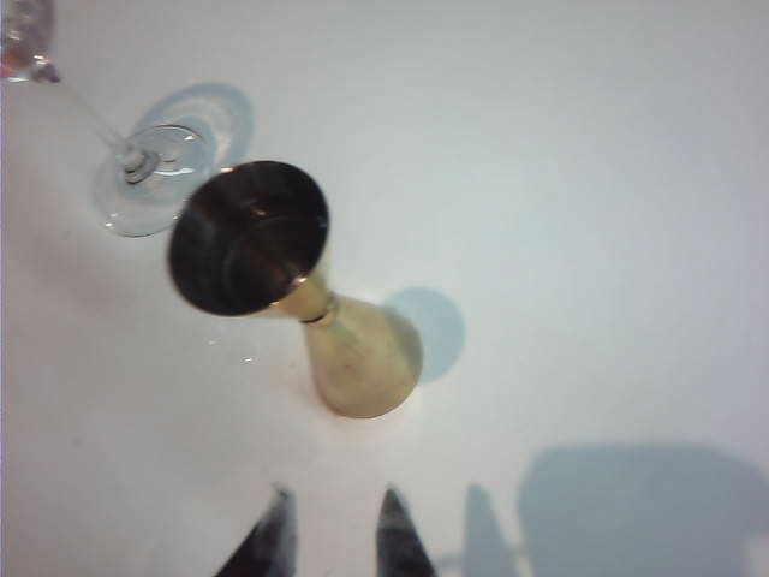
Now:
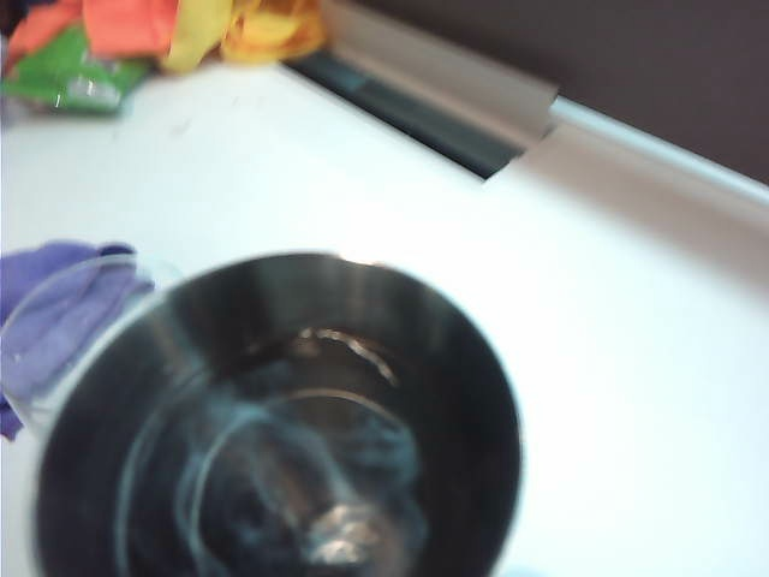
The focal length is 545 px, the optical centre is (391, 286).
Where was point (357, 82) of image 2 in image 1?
out of view
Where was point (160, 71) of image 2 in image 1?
out of view
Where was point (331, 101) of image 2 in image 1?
out of view
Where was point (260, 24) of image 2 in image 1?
out of view
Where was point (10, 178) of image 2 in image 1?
out of view
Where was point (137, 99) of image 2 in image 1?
out of view
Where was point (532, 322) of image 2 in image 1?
out of view
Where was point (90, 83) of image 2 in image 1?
out of view
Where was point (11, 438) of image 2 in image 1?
out of view
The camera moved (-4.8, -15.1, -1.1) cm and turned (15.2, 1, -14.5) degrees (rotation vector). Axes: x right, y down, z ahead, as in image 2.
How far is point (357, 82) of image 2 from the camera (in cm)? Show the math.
In image 1: out of view, so can't triangulate
Estimated depth ≈ 65.8 cm
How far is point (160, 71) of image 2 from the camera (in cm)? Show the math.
In image 1: out of view, so can't triangulate
Estimated depth ≈ 70.0 cm
